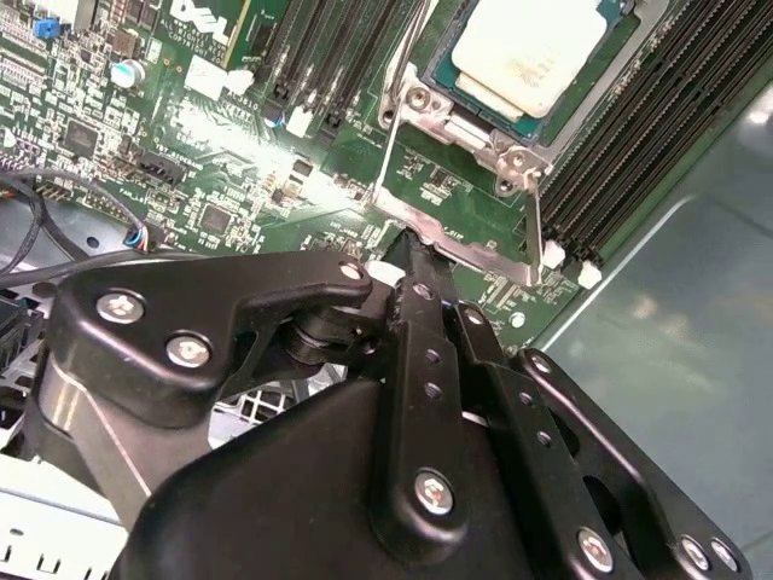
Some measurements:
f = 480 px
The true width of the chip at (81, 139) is 12 mm.
